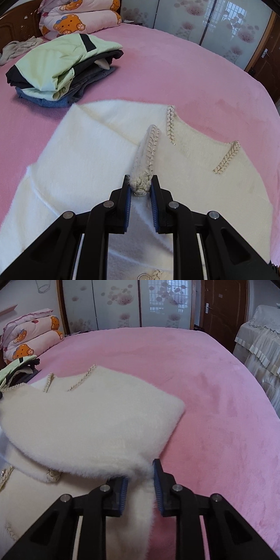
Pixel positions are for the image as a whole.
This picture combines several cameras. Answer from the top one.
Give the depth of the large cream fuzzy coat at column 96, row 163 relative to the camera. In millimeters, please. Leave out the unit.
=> 216
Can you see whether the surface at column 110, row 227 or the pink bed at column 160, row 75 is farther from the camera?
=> pink bed at column 160, row 75
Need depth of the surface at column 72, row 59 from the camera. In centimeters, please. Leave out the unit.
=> 23.2
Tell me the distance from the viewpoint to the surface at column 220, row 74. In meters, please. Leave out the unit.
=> 0.596
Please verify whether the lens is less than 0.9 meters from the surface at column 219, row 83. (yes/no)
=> yes
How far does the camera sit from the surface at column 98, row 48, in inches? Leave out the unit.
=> 11.1
